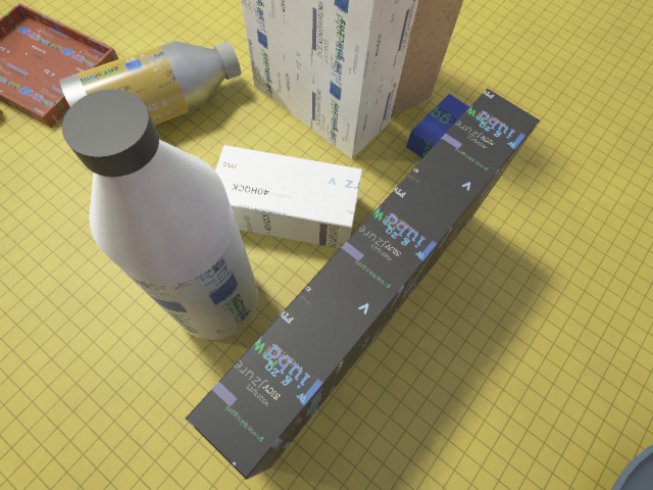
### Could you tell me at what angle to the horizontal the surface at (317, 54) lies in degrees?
90°.

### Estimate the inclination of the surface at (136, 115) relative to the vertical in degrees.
90°.

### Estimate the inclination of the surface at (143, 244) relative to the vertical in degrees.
25°.

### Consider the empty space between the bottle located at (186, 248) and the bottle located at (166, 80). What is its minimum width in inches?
5 inches.

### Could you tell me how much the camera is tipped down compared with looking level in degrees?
66°.

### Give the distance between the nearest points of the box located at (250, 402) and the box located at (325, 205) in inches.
1 inch.

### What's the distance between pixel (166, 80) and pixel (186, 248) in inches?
9 inches.

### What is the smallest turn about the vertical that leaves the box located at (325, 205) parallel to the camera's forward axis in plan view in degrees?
83°.

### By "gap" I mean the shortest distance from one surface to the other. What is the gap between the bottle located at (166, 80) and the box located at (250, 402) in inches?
8 inches.

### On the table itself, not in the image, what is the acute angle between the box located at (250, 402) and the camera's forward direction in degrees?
36°.

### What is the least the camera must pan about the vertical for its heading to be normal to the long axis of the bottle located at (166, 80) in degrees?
28°.

